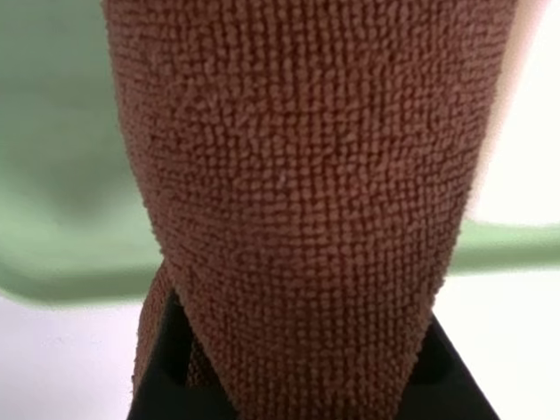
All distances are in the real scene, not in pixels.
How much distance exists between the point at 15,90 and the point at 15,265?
0.213 feet

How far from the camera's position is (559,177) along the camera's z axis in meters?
0.219

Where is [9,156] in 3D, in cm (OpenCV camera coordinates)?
(-9.0, -1.8, 18.3)

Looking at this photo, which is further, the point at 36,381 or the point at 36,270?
the point at 36,381

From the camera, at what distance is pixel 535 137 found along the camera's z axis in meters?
0.207

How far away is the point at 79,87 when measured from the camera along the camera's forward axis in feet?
0.591

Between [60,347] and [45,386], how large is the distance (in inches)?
0.85

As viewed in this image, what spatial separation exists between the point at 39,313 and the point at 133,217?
56 millimetres

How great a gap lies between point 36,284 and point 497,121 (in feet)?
0.568

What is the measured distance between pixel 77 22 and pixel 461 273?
0.599ft

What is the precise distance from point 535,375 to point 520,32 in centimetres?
20.3

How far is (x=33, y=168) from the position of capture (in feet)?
0.614

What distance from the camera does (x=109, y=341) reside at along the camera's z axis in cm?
23.0

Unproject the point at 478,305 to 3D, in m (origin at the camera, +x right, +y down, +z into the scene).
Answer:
(0.094, 0.046, 0.282)

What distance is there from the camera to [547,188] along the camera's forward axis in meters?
0.219

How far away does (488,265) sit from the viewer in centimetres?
25.8

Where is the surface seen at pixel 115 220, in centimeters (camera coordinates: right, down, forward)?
(-6.0, 0.4, 20.4)

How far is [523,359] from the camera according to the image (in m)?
0.311

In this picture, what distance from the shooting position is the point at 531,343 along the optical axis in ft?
1.005
